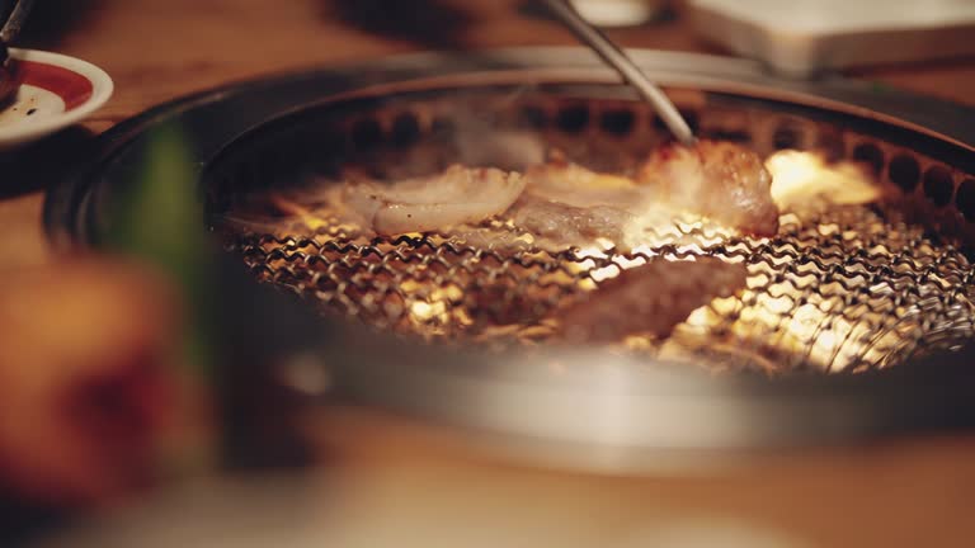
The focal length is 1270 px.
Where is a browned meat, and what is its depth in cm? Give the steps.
Location: (649, 298)
Opposite edges: (563, 329), (745, 270)
Size in pixels = sqrt((745 - 563)^2 + (329 - 270)^2) = 191 px
True size: about 6.5 cm
Depth = focal length * true size / size in pixels = 1270 * 6.5 / 191 = 43.2 cm
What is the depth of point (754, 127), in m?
0.552
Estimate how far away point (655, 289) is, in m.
0.429
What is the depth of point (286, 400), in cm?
33.6
